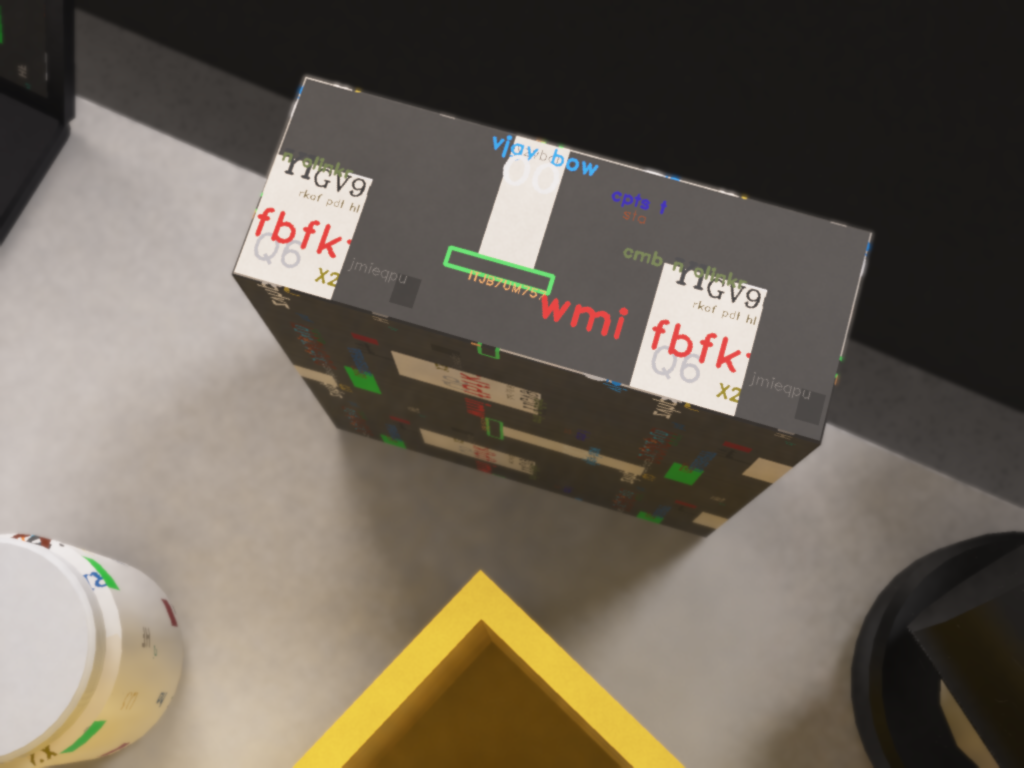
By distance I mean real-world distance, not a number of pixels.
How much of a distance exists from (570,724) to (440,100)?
0.714 m

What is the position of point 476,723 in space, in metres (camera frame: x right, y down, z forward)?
(-0.015, 0.140, 0.513)

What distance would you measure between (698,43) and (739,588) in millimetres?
440

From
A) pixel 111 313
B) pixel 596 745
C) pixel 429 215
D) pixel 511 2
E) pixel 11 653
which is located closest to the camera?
pixel 429 215

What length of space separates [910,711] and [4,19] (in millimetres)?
476

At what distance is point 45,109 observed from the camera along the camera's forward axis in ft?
1.861

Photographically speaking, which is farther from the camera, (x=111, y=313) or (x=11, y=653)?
(x=111, y=313)

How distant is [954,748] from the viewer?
1.571ft

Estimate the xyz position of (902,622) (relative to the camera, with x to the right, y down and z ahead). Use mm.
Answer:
(154, 94, 490)

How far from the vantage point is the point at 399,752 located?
20.07 inches

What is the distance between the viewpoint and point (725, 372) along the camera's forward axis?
1.101 ft

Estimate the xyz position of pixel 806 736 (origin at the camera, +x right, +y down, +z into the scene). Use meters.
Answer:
(0.122, 0.146, 0.514)

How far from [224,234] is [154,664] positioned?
19.8 cm

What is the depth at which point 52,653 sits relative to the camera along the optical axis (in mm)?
416

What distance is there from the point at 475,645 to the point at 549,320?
0.496 ft

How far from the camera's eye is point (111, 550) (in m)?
0.533

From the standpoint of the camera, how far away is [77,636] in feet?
1.369

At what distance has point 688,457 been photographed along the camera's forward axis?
15.49 inches

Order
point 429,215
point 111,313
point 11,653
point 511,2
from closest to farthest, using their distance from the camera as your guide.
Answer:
point 429,215, point 11,653, point 111,313, point 511,2

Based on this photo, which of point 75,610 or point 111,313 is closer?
point 75,610

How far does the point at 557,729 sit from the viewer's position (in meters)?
0.512

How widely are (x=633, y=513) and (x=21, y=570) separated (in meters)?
0.243
